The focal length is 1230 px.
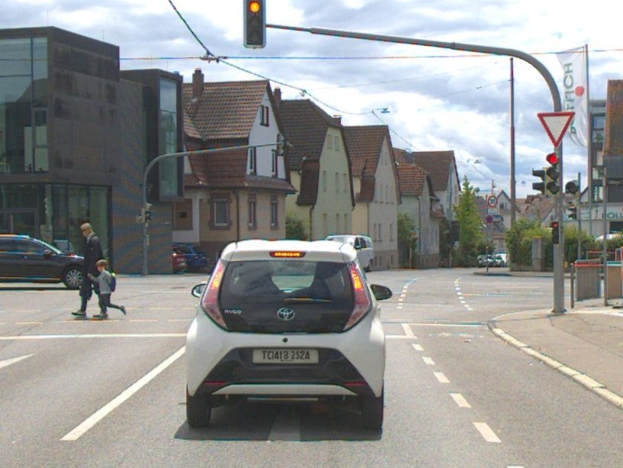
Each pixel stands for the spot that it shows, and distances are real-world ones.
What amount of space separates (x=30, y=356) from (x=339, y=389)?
8.14 metres

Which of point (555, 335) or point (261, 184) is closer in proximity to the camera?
point (555, 335)

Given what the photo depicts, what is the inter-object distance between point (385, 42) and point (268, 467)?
18.1 metres

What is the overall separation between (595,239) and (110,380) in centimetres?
4475

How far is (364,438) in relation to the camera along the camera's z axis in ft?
31.1

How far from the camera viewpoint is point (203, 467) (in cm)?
833

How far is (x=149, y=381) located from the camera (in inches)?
523

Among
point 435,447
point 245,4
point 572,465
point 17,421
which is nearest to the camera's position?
point 572,465

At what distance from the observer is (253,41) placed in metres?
25.1

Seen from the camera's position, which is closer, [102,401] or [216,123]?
[102,401]

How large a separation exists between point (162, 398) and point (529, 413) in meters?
3.49

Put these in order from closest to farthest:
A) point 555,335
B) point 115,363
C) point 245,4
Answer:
point 115,363, point 555,335, point 245,4

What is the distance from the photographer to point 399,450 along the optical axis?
916 centimetres

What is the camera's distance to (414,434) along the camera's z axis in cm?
977

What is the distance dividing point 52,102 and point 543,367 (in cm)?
3978

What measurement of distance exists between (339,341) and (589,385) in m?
4.70

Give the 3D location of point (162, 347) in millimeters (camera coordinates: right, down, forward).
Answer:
(-2106, 1533, 17596)

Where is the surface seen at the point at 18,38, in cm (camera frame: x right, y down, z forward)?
(-1220, -776, 5235)

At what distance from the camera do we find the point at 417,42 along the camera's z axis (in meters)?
25.5

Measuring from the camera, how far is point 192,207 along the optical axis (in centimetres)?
7286

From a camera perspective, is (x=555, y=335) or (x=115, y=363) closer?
(x=115, y=363)

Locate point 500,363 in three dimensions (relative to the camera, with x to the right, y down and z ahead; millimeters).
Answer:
(2449, 1591, 15822)

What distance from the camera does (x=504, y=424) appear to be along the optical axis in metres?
10.3
